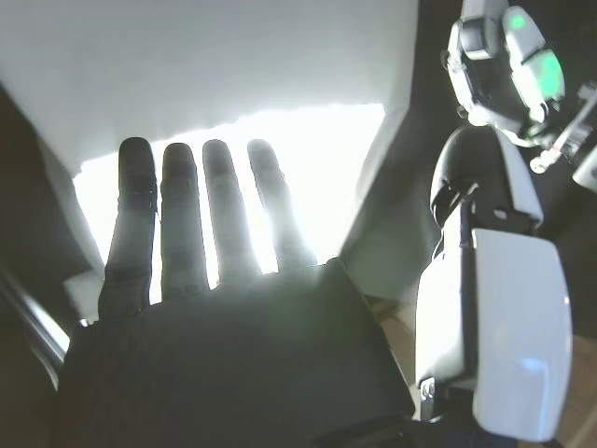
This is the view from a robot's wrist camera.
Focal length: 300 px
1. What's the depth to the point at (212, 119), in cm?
That's 37 centimeters.
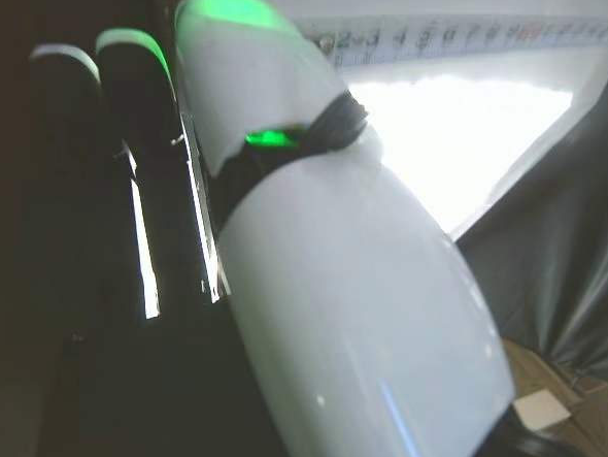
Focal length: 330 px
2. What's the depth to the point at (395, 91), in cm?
That's 35 centimeters.
